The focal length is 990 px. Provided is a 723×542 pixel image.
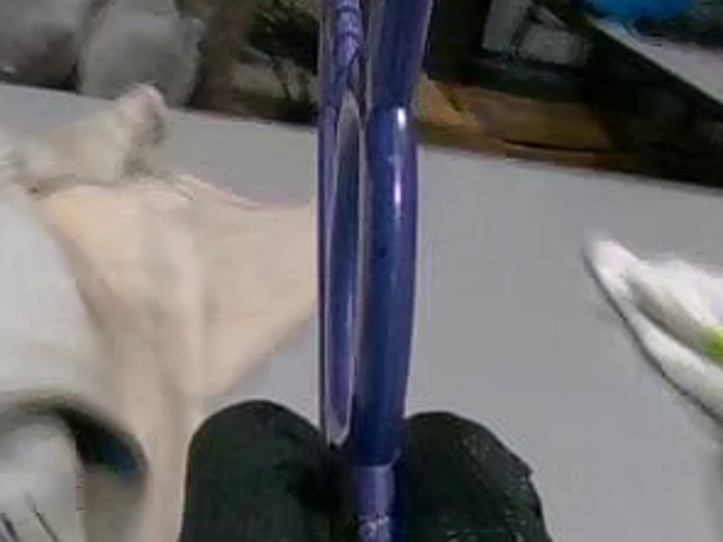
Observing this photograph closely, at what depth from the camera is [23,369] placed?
269 millimetres

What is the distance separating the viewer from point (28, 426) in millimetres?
246

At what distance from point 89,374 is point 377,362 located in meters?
0.208

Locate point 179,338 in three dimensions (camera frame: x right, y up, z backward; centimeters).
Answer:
(-7.2, -2.7, -38.8)

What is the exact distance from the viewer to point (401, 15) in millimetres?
73

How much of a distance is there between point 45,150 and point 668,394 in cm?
32.1

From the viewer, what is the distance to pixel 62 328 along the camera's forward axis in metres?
0.305

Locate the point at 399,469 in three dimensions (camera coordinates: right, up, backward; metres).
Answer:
(0.003, -0.016, -0.080)

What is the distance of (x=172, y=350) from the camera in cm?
37.3

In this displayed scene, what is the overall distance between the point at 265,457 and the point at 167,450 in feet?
0.713

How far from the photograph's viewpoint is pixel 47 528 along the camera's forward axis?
0.735 feet

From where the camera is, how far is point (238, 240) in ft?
1.636

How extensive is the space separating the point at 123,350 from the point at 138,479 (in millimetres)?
70

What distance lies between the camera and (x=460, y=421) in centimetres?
8.4

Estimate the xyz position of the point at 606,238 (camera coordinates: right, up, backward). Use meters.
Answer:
(0.157, 0.020, -0.664)

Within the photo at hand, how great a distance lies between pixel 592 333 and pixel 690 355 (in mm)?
48

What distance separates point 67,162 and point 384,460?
43.6 cm

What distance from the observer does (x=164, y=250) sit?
1.440 feet
